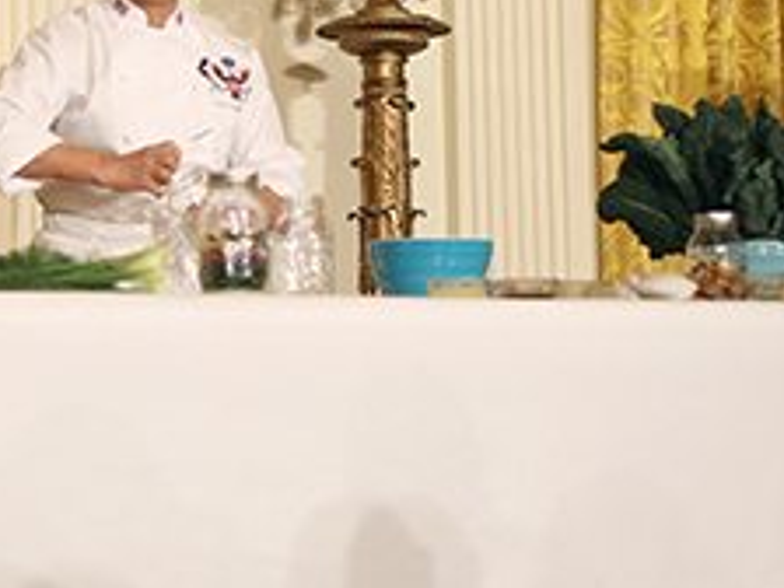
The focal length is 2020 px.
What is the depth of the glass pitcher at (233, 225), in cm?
213.9
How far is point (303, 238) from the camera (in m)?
2.291
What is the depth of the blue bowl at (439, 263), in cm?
237.9
